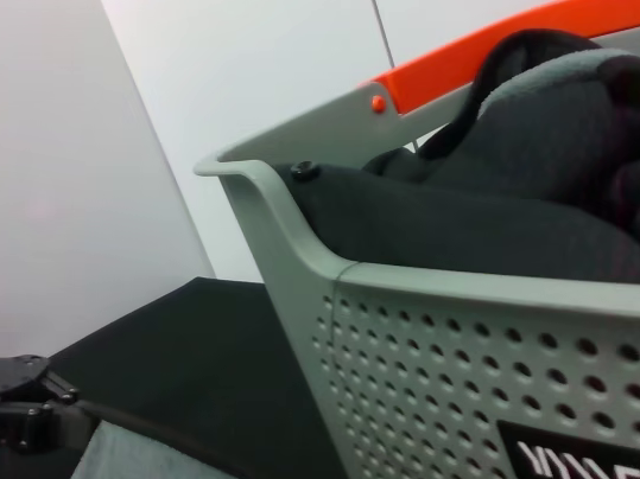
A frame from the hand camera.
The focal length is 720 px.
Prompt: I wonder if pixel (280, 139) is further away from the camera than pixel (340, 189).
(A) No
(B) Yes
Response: B

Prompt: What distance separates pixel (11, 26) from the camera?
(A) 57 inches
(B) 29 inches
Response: B

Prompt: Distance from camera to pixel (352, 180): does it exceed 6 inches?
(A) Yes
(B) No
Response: A

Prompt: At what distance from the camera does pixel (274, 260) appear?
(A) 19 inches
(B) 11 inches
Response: B

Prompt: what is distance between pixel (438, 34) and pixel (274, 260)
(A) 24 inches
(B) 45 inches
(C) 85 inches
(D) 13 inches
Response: D

